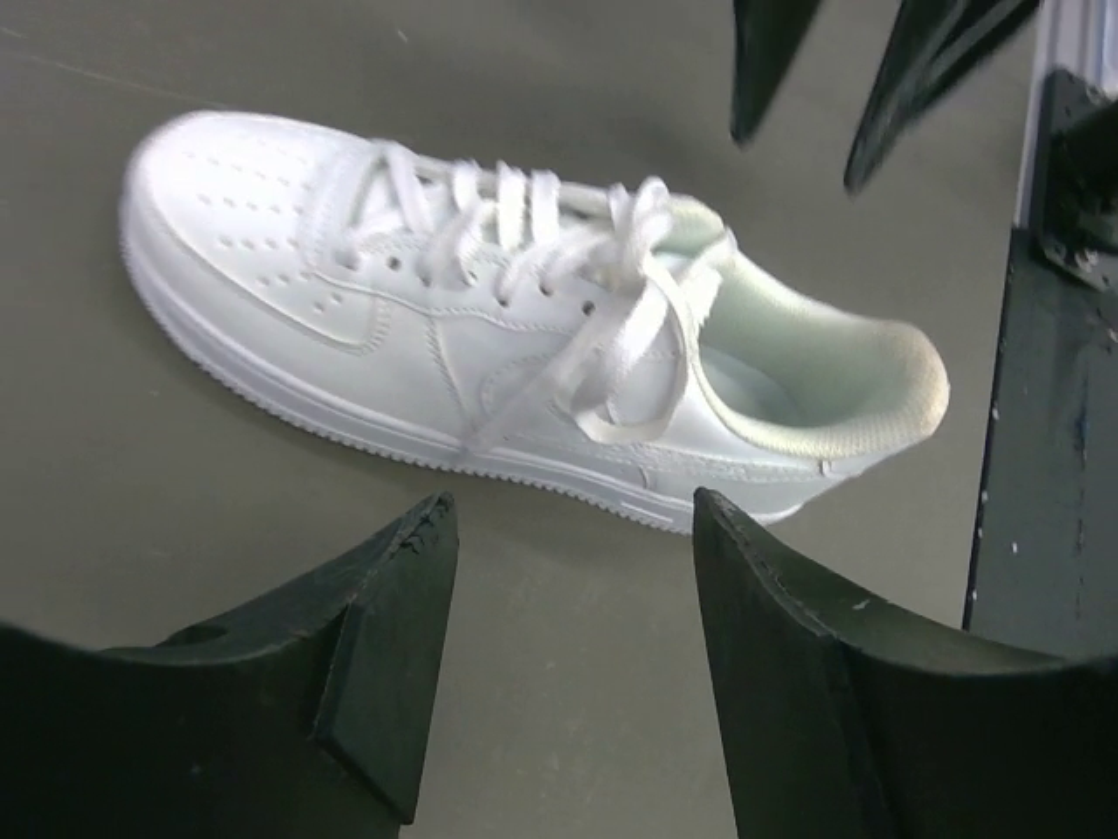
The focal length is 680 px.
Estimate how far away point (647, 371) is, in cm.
20.1
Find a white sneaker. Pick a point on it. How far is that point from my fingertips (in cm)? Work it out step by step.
Where the fingertips would meet: at (572, 508), depth ≈ 14.9 cm
White sneaker: at (537, 331), depth ≈ 20.6 cm
Ahead = object depth - fingertip depth = 20.6 - 14.9 = 5.7 cm
Right of the fingertips ≈ -1.0 cm
Down from the fingertips ≈ -4.6 cm
Straight-line distance = sqrt(ahead^2 + right^2 + down^2) = sqrt(5.7^2 + (-1.0)^2 + (-4.6)^2) = 7.4 cm
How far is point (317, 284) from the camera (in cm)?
21.9
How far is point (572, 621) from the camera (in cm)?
27.0
